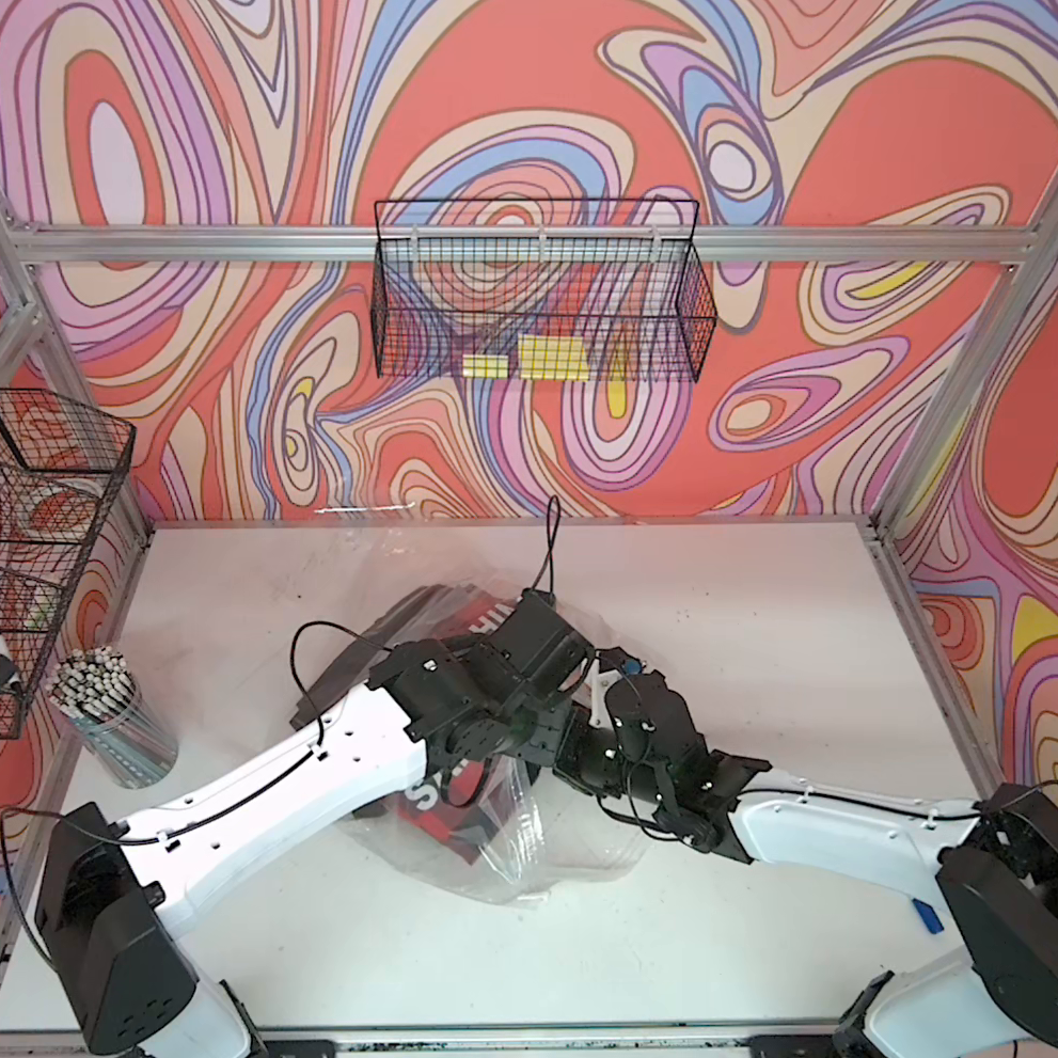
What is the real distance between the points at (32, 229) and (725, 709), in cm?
101.2
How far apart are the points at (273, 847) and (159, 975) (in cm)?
8.6
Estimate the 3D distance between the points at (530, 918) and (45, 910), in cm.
52.4
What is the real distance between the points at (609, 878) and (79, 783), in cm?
64.3
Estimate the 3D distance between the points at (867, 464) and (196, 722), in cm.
104.4
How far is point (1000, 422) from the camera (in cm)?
102.2
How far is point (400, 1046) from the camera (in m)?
0.780
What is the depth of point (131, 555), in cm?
124.9
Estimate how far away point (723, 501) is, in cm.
126.2
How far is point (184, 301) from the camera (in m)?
0.989
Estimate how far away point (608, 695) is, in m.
0.702
